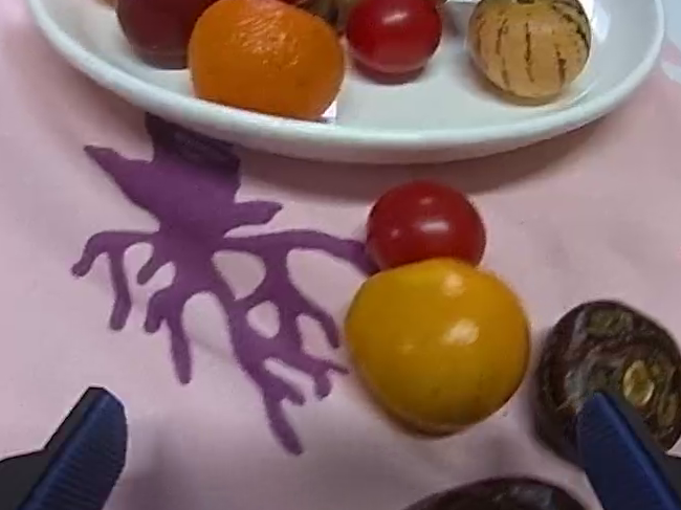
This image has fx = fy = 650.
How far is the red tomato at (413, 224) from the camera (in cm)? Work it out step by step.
Physical size ≈ 2.9 cm
Edge pixels: (368, 227), (481, 220)
Size in pixels = sqrt((481 - 368)^2 + (227 - 220)^2) = 113 px
Distance from the camera = focal length * physical size / size in pixels = 650 * 2.9 / 113 = 16.7 cm
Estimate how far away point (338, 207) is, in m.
0.18
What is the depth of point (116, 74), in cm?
16.3
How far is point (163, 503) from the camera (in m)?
0.13
